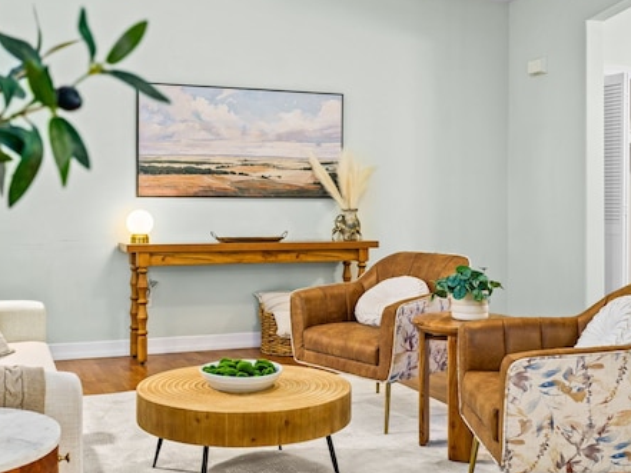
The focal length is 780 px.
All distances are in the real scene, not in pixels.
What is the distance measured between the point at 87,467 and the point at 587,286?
13.8ft

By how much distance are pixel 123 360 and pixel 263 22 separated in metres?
2.71

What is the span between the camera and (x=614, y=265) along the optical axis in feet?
20.5

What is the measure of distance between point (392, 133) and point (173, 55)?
1.90 meters

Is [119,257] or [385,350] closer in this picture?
[385,350]

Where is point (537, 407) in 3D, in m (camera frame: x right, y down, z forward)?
(0.70, 0.54, 2.52)

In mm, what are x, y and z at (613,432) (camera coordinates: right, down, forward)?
(935, 616, 2517)

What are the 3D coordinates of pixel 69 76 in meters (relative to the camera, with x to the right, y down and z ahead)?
(-1.70, -1.11, 5.31)

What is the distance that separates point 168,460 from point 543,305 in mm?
4077

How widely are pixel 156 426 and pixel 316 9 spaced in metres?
4.17

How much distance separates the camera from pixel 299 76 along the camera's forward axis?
6.04m

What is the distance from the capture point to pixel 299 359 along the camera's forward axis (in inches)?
163

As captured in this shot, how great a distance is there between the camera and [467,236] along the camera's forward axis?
6.71 meters

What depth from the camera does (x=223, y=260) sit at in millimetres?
5427

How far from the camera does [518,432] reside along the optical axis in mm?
2517

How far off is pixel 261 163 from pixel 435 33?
1939mm

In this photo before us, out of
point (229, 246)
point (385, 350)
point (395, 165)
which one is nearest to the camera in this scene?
point (385, 350)

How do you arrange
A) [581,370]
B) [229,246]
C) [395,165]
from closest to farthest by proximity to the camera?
[581,370]
[229,246]
[395,165]

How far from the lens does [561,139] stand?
6263 mm

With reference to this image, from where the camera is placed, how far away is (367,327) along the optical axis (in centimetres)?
407

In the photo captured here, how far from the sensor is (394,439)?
3583 mm

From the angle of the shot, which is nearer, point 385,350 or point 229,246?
point 385,350

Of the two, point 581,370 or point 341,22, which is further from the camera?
point 341,22
